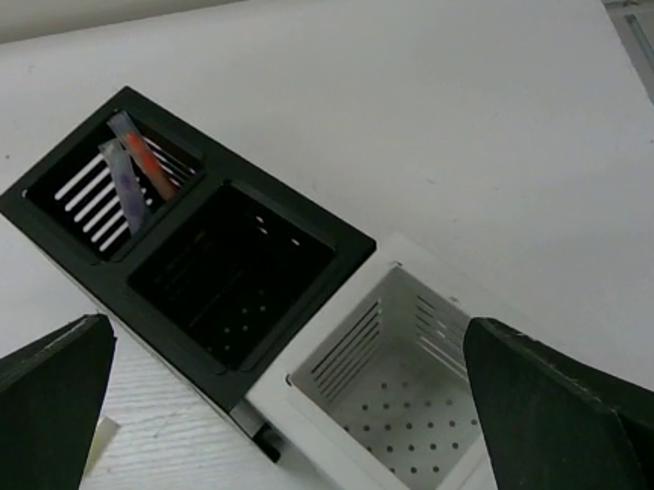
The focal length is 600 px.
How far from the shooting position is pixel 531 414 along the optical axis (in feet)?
0.362

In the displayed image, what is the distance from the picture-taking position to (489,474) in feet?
0.768

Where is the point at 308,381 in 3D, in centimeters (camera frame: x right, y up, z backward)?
(-0.9, -6.5, -28.5)

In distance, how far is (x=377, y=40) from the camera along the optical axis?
533 millimetres

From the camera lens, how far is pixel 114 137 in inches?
13.94

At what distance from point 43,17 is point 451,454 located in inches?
21.22

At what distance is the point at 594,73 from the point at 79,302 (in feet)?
1.447

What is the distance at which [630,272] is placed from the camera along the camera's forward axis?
40.9cm

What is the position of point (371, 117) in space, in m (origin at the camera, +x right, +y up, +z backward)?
(0.035, 0.104, -0.492)

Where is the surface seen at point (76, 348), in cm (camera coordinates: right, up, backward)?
(-5.4, -2.2, -12.5)

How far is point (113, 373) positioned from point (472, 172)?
11.77 inches

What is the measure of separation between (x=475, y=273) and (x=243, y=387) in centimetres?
21.4

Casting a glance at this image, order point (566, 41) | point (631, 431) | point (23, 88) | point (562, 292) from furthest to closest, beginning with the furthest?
point (23, 88), point (566, 41), point (562, 292), point (631, 431)

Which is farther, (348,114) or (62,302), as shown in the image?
(348,114)

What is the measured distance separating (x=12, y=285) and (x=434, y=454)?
1.085ft

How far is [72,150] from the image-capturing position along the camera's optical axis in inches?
13.20

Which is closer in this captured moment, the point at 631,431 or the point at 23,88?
the point at 631,431

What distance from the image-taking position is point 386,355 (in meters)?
0.367

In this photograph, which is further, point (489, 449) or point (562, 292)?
point (562, 292)

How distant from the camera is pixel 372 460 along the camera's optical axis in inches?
9.47

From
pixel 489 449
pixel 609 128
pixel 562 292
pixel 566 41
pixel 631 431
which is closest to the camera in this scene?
pixel 631 431

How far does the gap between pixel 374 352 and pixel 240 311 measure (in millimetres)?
93

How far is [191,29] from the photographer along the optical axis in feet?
1.845
